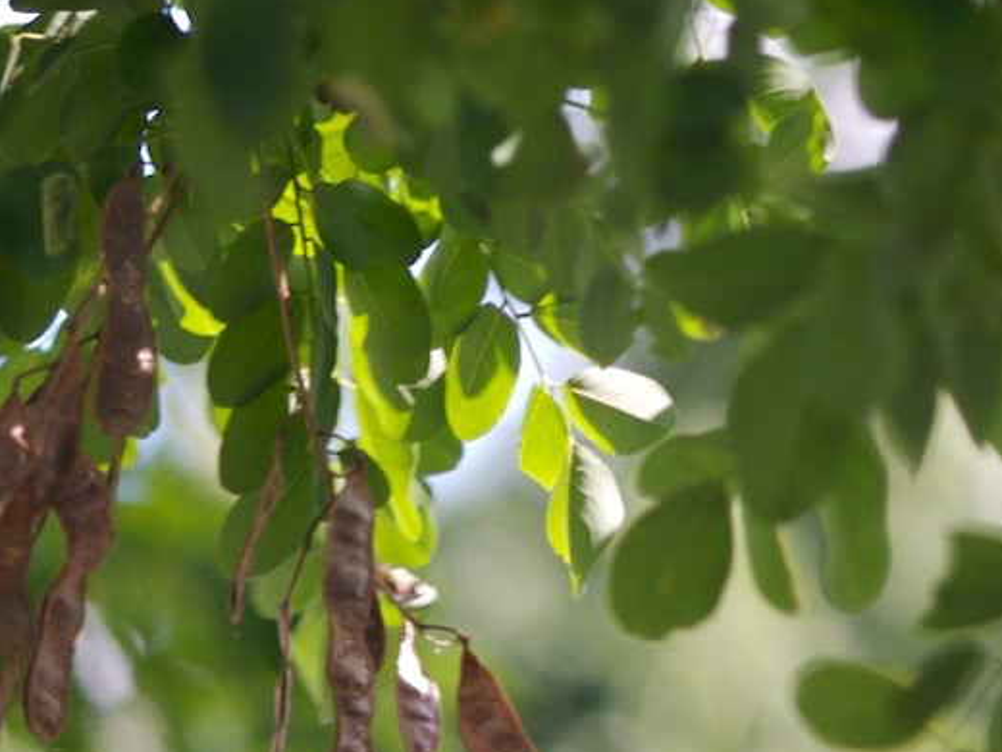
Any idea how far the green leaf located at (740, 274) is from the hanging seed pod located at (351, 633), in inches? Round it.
approximately 5 inches
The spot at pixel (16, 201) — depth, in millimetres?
approximately 721 millimetres
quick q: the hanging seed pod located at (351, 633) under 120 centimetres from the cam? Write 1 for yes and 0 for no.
1
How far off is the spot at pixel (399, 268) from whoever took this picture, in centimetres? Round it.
approximately 75 centimetres
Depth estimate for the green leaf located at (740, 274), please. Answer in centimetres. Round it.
approximately 59 centimetres
